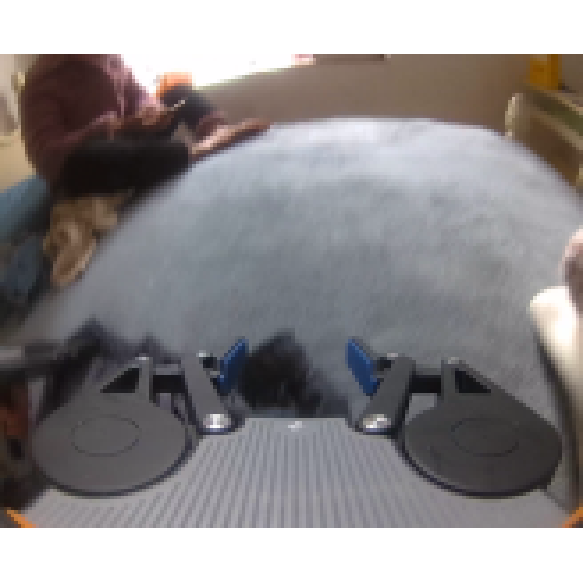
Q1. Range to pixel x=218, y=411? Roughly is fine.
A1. Depth: 7 centimetres.

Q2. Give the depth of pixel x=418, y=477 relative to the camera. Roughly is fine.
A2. Somewhere near 4 centimetres.

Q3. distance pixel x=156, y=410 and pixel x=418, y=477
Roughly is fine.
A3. roughly 6 centimetres

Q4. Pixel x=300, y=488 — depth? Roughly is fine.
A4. It's about 4 centimetres away.

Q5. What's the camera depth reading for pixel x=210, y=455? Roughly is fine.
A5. Maybe 5 centimetres.

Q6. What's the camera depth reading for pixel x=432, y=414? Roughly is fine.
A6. I'd estimate 6 centimetres.

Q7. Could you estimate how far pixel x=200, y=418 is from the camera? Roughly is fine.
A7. It's 6 centimetres away.

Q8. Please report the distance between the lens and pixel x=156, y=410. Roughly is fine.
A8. 6 centimetres or so.

